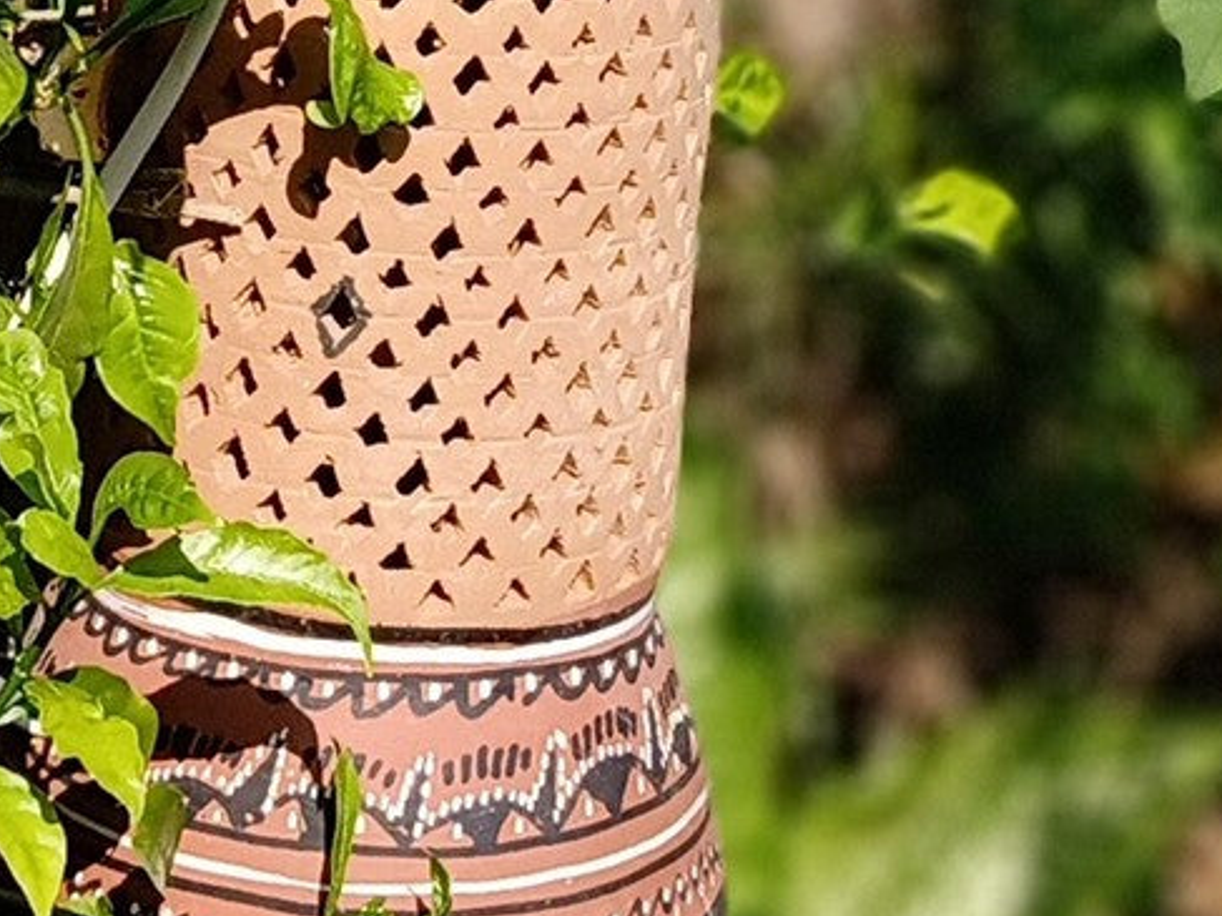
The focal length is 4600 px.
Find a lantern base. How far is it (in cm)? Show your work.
Position in the image: (437, 784)
Edge pixels: (51, 661), (721, 864)
Span in pixels = √((721 - 51)² + (864 - 661)²) = 700 px
Real span ≈ 14.0 cm
Distance = focal length × real span / span in pixels = 4600 × 14.0 / 700 = 92.0 cm
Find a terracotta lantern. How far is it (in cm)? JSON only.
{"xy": [447, 284], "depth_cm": 91.3}
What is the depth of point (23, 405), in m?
0.837
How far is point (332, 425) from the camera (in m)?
0.916
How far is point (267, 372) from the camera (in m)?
0.919
